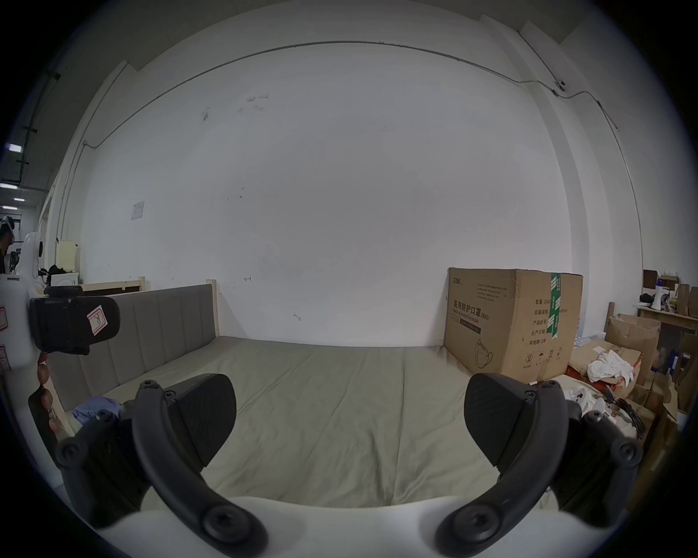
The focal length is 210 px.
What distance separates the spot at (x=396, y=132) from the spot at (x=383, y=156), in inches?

It comes to 8.9 inches.

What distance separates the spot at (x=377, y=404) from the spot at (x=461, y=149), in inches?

It comes to 63.2 inches.

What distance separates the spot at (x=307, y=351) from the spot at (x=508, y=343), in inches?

It comes to 38.6 inches.

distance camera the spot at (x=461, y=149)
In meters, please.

Close to 1.132 meters.

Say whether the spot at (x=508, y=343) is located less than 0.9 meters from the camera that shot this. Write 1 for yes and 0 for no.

1

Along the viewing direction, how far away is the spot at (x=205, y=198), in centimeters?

Close to 119.5 centimeters.

